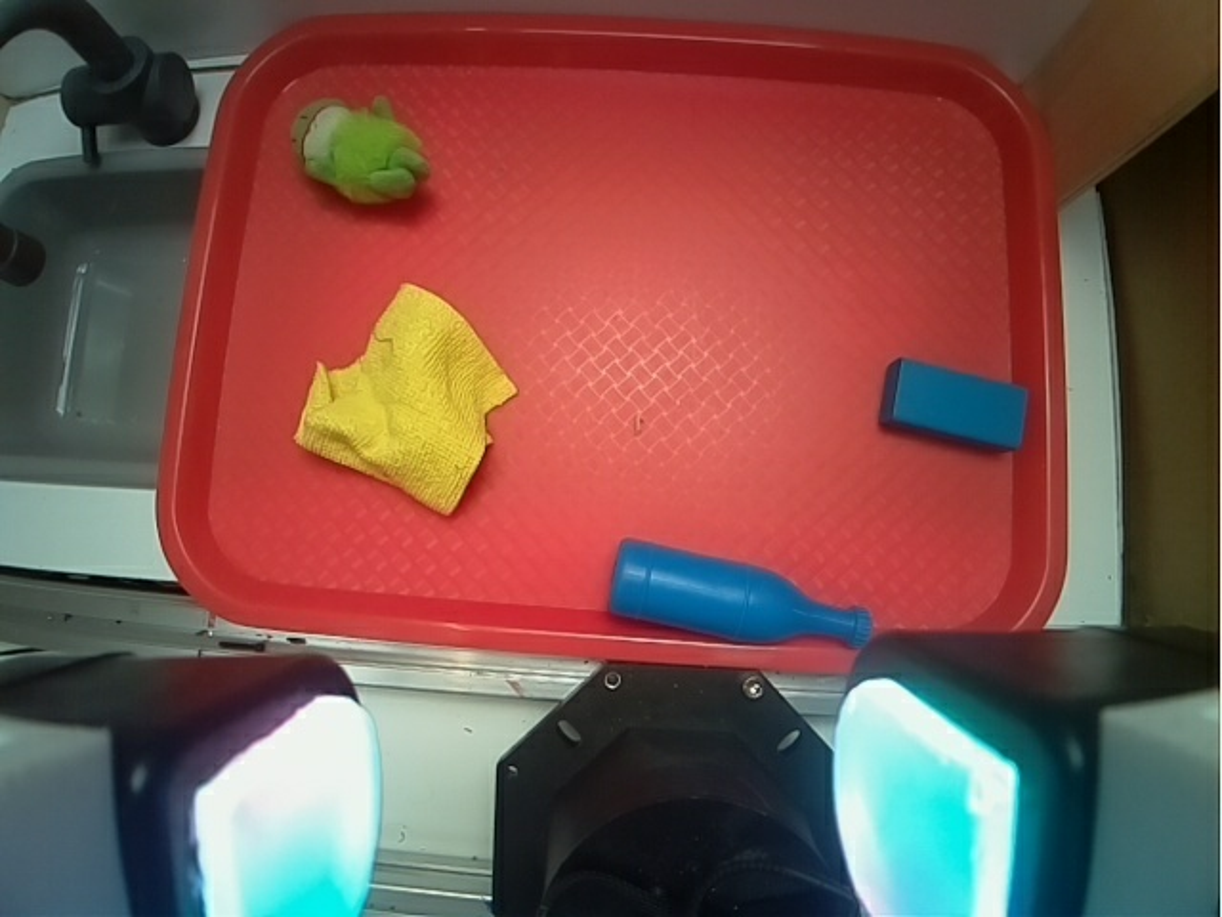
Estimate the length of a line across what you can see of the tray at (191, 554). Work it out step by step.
Actual size ≈ 42.7 cm
Edges: (182, 311), (1060, 369)
Apparent size = sqrt((1060 - 182)^2 + (369 - 311)^2) = 880 px
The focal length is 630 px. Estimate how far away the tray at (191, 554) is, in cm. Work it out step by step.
Distance = focal length * actual size / apparent size = 630 * 42.7 / 880 = 30.6 cm
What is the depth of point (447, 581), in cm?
30.0
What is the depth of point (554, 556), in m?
0.300
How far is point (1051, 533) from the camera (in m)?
0.278
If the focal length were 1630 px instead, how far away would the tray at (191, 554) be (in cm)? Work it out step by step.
Distance = focal length * actual size / apparent size = 1630 * 42.7 / 880 = 79.1 cm
